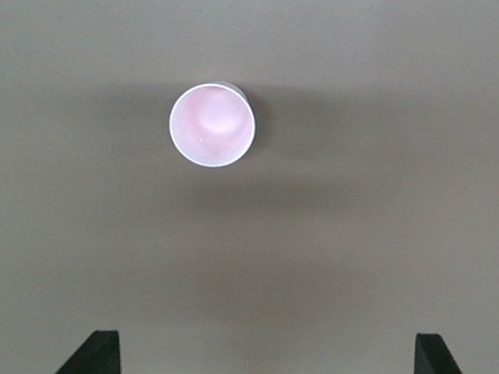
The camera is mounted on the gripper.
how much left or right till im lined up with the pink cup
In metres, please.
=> It comes to 0.083 metres to the left.
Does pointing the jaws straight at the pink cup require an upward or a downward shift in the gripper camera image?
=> Up.
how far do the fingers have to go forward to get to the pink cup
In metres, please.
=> 0.365 metres more.
